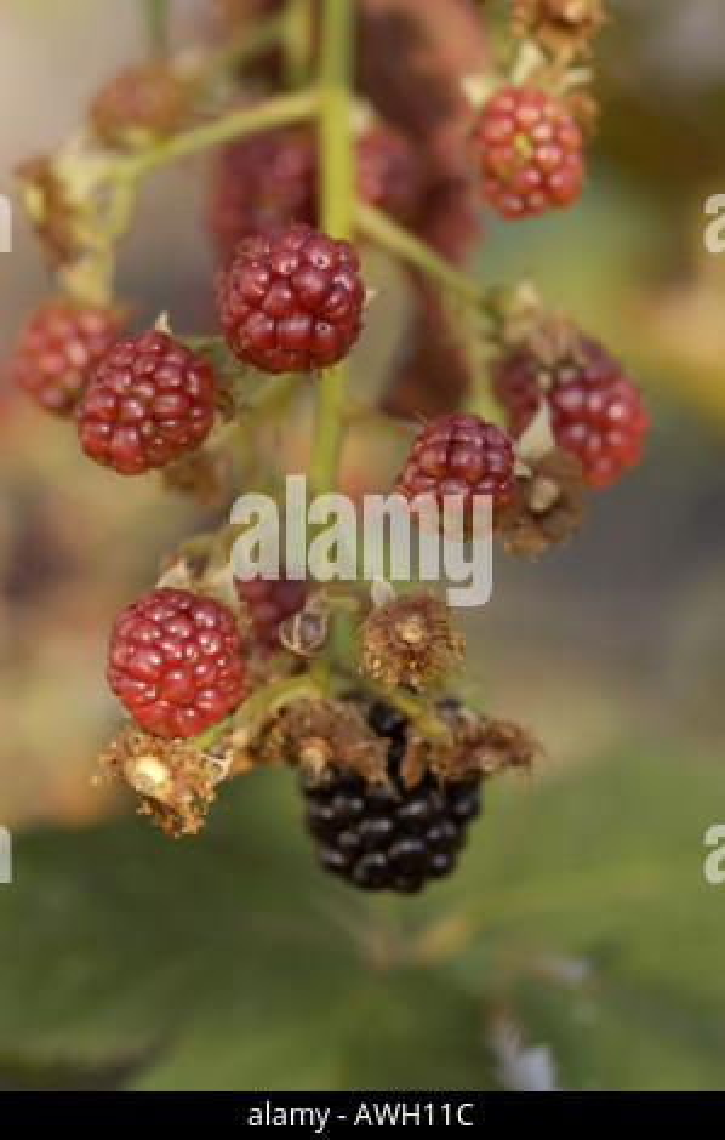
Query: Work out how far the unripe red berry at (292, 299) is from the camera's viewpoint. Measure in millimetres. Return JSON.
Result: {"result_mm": 216}
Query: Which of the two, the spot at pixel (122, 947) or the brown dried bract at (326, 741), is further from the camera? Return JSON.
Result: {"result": "spot at pixel (122, 947)"}
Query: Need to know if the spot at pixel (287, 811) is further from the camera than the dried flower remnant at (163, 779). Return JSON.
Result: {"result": true}
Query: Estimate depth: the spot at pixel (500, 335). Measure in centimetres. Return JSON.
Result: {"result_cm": 25.6}
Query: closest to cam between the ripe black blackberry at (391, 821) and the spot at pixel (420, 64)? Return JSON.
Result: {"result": "ripe black blackberry at (391, 821)"}
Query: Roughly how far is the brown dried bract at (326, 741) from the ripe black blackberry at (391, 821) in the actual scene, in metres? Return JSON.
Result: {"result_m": 0.021}
